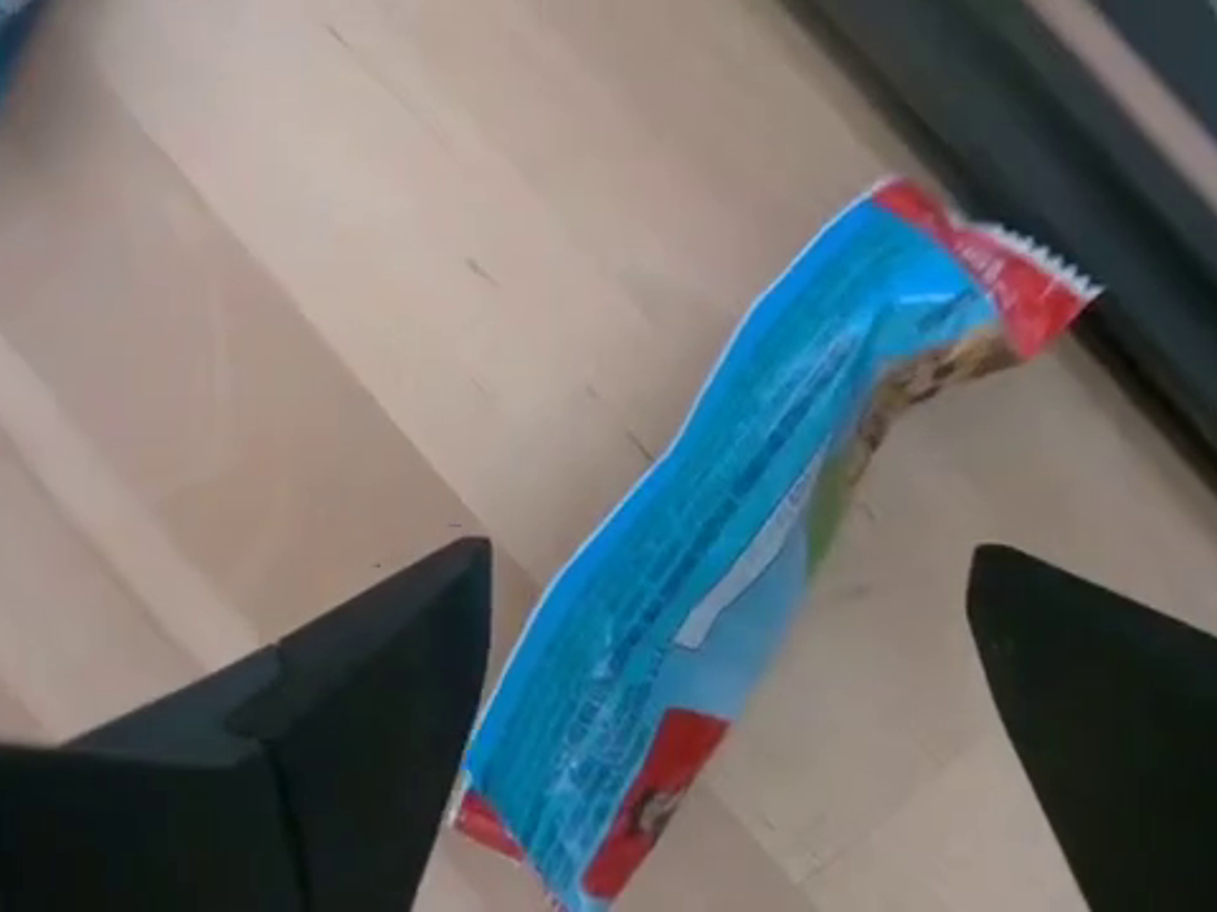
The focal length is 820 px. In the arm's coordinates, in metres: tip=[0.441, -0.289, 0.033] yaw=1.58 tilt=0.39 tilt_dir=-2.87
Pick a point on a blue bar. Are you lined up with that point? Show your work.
Blue bar: pixel (741, 533)
Spot straight below the gripper: (743, 578)
Gap right in the image ≈ 0.000 m
Gap up in the image ≈ 0.006 m
Image right, in the arm's axes = (cos(yaw), sin(yaw)) = (cos(1.58), sin(1.58)) = (-0.009, 1.000)
Image up, in the arm's axes = (-sin(yaw), cos(yaw)) = (-1.000, -0.009)
Move = gap right · image right + gap up · image up = 0.000 · (-0.009, 1.000) + 0.006 · (-1.000, -0.009) = (-0.006, 0.000) m
Target = tip + move = (0.441, -0.289) + (-0.006, 0.000) = (0.435, -0.289) m
Length of the move = √((-0.006)² + 0.000²) = 0.006 m
Lined up (within 0.02 m)? 0.006 < 0.02, so yes
